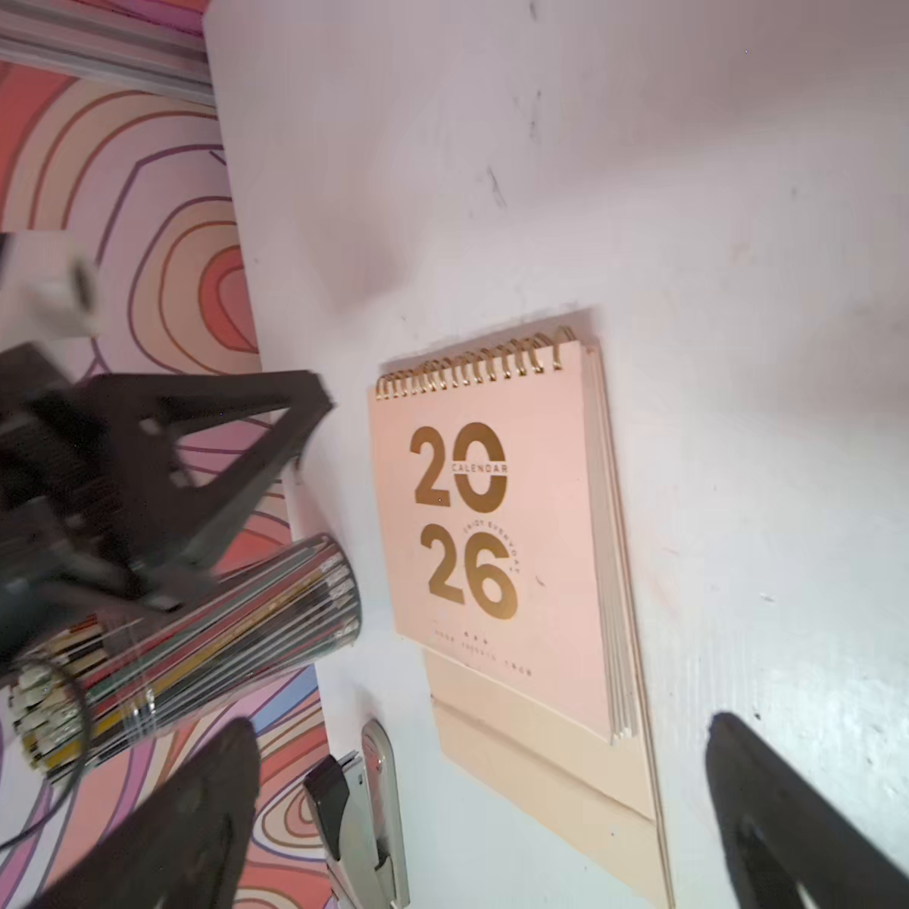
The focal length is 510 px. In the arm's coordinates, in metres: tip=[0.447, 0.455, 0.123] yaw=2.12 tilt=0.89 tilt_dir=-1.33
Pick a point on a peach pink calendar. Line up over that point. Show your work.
Peach pink calendar: pixel (491, 551)
Where the gripper would land: (741, 578)
Offset right in the picture ≈ -0.112 m
Offset up in the picture ≈ -0.025 m, after correcting for the viewing angle (in raw pixels, the point is above the landing spot)
Picture right, in the arm's axes = (cos(yaw), sin(yaw)) = (cos(2.12), sin(2.12)) = (-0.522, 0.853)
Picture up, in the arm's axes = (-sin(yaw), cos(yaw)) = (-0.853, -0.522)
Move = offset right × picture right + offset up × picture up = -0.112 × (-0.522, 0.853) + (-0.025) × (-0.853, -0.522) = (0.080, -0.082) m
New position = tip + move = (0.447, 0.455) + (0.080, -0.082) = (0.527, 0.373) m
Length of the move = √(0.080² + (-0.082)²) = 0.115 m
Already lined up (within 0.02 m)? 0.115 ≥ 0.02, so no
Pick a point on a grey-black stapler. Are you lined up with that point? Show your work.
Grey-black stapler: pixel (367, 810)
Where the gripper would land: (741, 578)
Offset right in the picture ≈ -0.245 m
Offset up in the picture ≈ -0.265 m
Picture right, in the arm's axes = (cos(yaw), sin(yaw)) = (cos(2.12), sin(2.12)) = (-0.522, 0.853)
Picture up, in the arm's axes = (-sin(yaw), cos(yaw)) = (-0.853, -0.522)
Move = offset right × picture right + offset up × picture up = -0.245 × (-0.522, 0.853) + (-0.265) × (-0.853, -0.522) = (0.354, -0.071) m
New position = tip + move = (0.447, 0.455) + (0.354, -0.071) = (0.801, 0.384) m
Length of the move = √(0.354² + (-0.071)²) = 0.361 m
Lined up (within 0.02 m)? 0.361 ≥ 0.02, so no
